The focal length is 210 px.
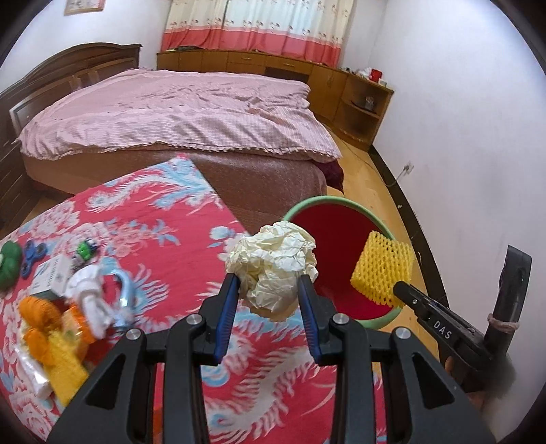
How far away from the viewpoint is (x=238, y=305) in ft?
0.670

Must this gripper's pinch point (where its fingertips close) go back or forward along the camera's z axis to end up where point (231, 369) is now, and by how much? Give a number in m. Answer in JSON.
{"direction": "forward", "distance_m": 0.028}

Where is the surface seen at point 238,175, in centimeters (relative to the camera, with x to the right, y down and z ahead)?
(-9.9, -15.6, 62.7)

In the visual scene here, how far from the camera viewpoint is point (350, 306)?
0.433m

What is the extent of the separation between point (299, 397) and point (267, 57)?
304.6 cm

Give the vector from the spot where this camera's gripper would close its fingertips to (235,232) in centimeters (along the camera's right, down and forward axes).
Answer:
(-4.6, -2.6, 14.3)

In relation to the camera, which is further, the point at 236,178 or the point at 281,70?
the point at 281,70

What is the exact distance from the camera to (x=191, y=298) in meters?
0.200

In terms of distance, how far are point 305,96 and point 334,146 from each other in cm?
98.7

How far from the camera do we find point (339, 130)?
7.166 feet

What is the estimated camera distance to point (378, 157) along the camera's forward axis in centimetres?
185.2

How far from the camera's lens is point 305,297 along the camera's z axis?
9.5cm

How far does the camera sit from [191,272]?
221 mm

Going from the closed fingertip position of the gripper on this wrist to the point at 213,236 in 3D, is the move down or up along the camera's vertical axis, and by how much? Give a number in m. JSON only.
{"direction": "up", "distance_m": 0.022}

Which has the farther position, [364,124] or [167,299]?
[364,124]

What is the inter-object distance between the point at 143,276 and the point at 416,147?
1.758 metres

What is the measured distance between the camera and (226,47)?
211.3 centimetres

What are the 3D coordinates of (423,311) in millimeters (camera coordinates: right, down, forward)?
(127, 71, 130)

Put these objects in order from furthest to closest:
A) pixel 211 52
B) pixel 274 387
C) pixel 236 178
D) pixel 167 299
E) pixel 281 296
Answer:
1. pixel 211 52
2. pixel 236 178
3. pixel 167 299
4. pixel 274 387
5. pixel 281 296

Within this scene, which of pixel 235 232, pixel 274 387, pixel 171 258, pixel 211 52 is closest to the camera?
pixel 274 387

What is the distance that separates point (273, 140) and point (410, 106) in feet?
5.178

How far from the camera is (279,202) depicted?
675 mm

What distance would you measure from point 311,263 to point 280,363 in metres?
0.117

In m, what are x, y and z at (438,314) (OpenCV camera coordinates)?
(0.130, 0.068, 0.112)

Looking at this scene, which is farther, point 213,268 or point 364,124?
point 364,124

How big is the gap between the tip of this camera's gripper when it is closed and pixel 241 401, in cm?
12.4

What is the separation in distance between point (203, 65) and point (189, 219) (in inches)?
118.24
